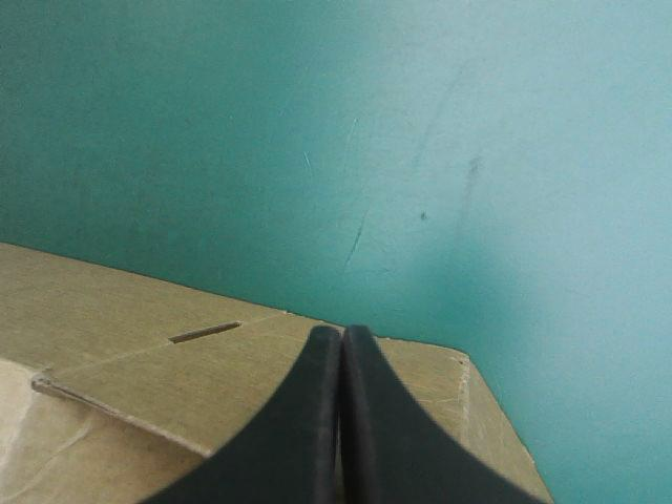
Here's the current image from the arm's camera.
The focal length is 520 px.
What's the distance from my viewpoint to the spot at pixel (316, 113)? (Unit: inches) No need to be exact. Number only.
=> 12
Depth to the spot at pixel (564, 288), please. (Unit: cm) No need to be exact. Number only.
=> 27
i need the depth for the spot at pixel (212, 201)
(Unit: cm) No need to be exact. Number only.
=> 32
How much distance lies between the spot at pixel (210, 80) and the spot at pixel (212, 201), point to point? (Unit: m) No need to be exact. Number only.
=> 0.07
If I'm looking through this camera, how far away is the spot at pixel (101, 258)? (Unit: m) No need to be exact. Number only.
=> 0.33
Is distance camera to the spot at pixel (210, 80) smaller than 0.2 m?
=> no
